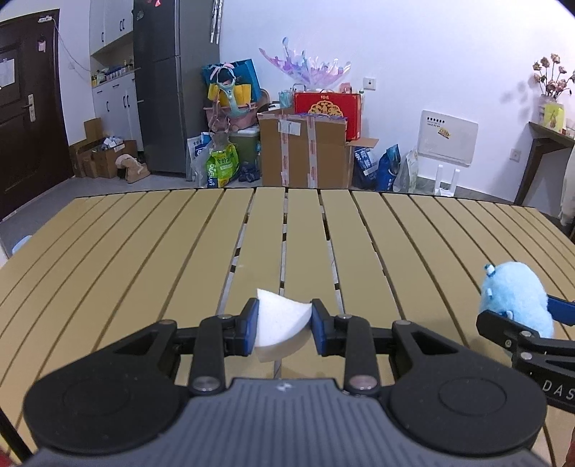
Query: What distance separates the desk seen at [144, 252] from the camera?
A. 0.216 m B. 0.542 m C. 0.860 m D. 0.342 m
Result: D
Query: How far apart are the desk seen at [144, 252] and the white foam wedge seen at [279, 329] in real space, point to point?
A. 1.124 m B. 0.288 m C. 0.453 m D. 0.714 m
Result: B
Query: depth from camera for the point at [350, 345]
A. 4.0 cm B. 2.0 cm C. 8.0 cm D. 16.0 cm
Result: C
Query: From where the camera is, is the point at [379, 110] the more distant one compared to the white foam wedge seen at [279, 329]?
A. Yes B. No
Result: A
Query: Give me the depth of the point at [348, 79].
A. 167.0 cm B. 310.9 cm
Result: A
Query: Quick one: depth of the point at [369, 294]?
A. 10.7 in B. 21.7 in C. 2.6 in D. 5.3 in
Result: A
